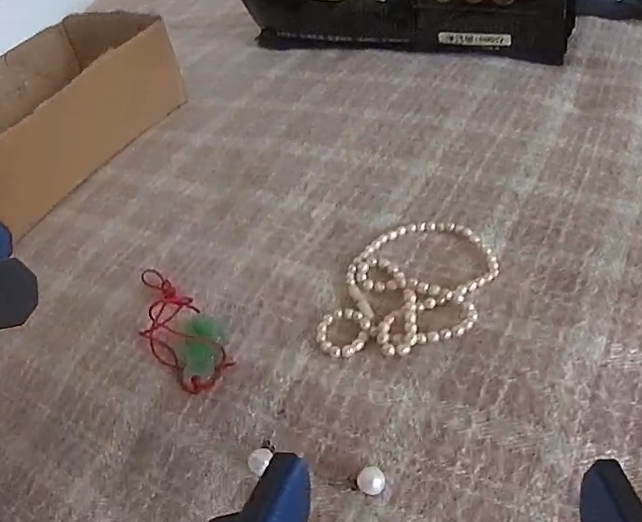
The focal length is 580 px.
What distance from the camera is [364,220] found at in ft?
0.831

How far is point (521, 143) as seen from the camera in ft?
0.889

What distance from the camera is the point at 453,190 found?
0.836 feet

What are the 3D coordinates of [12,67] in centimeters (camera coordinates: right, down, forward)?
(-26.7, -16.5, 41.8)

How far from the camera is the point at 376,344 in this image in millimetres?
203

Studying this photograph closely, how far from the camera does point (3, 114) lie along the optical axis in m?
0.423

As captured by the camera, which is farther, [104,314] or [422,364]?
[104,314]

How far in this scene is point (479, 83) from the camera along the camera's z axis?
0.324 metres

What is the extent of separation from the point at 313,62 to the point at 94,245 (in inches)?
7.74

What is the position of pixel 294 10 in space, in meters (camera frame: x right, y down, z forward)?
(-0.026, -0.180, 0.390)

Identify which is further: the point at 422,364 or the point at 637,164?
the point at 637,164

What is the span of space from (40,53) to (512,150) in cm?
39.6

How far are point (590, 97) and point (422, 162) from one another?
0.114 metres

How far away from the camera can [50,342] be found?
244 mm

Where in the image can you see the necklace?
(411, 290)

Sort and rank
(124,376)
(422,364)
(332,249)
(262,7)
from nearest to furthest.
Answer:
(422,364)
(124,376)
(332,249)
(262,7)

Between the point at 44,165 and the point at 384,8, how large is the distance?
9.26 inches

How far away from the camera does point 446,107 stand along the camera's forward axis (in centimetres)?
30.8
